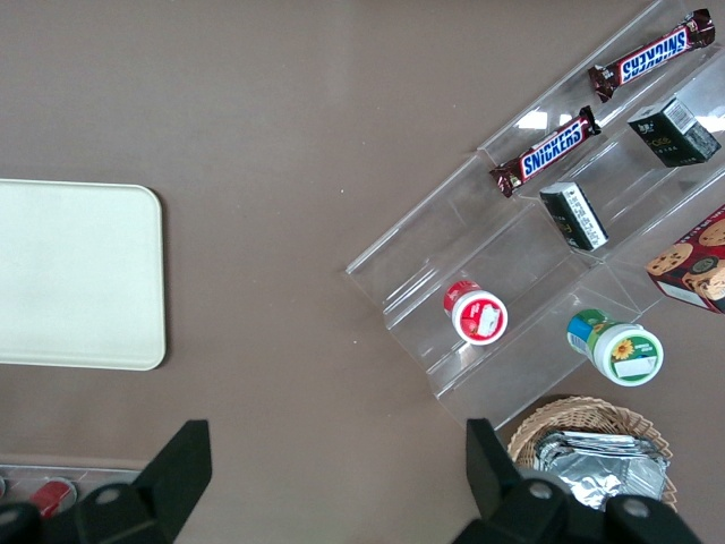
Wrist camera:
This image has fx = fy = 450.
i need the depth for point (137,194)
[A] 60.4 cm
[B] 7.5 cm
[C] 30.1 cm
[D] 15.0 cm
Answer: A
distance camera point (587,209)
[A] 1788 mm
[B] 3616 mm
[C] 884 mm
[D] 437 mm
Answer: D
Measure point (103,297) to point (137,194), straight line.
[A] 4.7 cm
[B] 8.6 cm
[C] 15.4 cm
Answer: C
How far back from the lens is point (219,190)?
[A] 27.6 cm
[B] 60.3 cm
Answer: B
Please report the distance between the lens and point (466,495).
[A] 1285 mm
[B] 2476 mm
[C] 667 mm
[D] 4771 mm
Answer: C
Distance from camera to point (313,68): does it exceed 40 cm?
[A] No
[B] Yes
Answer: B
